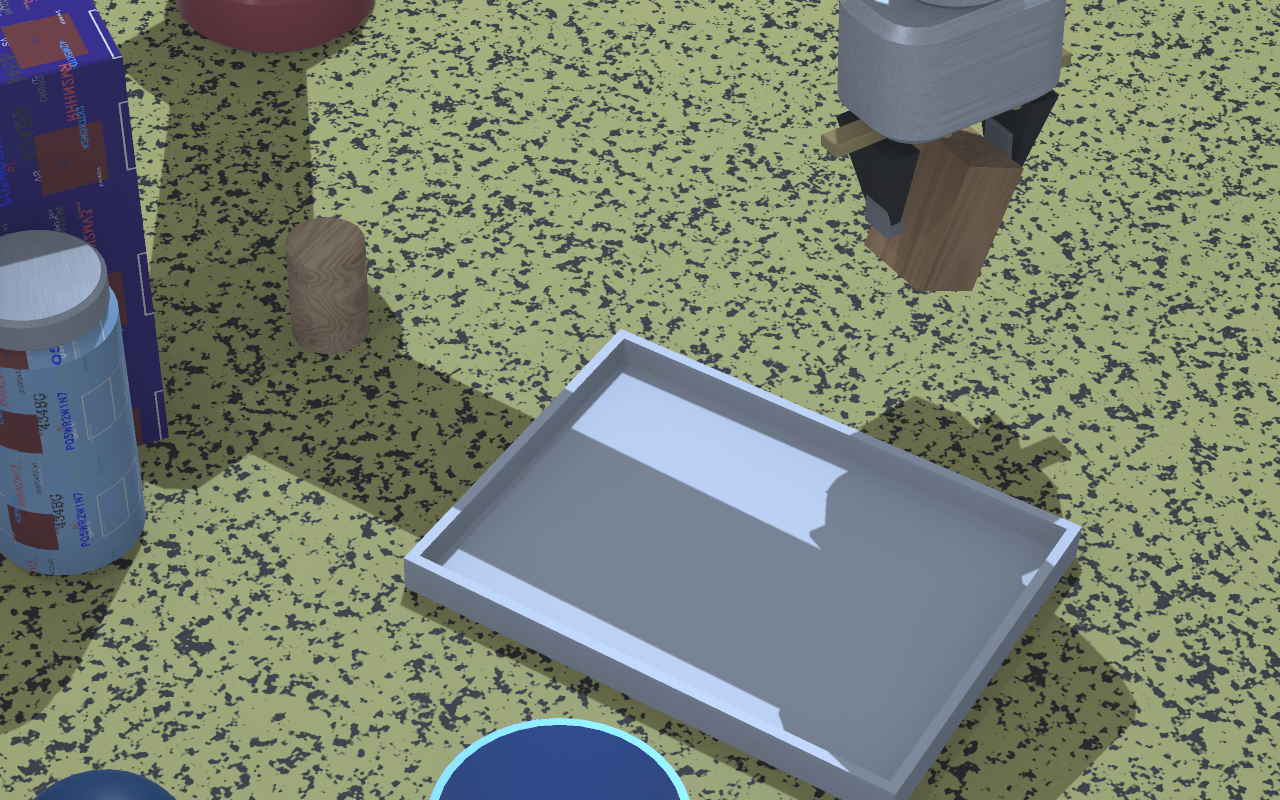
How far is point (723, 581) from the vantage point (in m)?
1.090

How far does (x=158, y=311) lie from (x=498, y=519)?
0.655 feet

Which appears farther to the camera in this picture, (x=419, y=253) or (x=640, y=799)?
(x=419, y=253)

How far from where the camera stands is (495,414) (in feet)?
3.809

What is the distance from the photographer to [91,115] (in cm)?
102.1

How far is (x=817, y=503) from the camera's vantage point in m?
1.123

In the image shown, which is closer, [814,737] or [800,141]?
[814,737]

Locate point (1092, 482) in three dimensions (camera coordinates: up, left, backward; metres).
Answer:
(-0.034, -0.189, -1.142)

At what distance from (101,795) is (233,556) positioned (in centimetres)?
18.8

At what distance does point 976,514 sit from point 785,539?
0.081 metres

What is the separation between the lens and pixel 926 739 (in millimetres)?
1015

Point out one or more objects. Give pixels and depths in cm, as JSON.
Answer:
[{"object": "tray", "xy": [748, 568], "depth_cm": 109.5}, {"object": "jar", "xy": [64, 410], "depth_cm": 102.0}]

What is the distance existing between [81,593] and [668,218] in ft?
1.104

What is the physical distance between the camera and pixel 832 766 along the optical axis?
1006 mm

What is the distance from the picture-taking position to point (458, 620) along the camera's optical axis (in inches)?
42.29

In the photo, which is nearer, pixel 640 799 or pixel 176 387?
pixel 640 799

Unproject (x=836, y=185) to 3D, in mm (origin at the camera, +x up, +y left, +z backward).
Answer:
(101, -92, -1282)

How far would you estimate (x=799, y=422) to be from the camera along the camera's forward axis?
1145 mm
